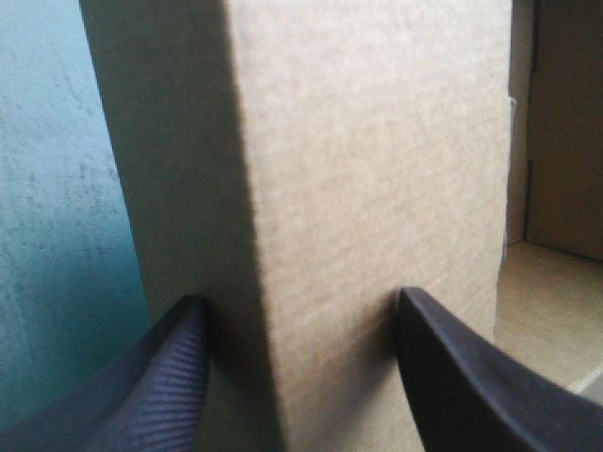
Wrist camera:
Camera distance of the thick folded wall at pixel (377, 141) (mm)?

The thick folded wall at pixel (377, 141) sits about 109 mm away.

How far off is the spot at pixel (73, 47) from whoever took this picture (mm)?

359 mm.

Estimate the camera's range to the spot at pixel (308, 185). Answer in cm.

Somewhere near 9.2 cm.

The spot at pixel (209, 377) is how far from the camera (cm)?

Approximately 12.5 cm.

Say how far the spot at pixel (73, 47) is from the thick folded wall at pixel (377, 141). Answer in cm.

roughly 33.1 cm

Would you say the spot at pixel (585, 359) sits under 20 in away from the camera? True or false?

True.

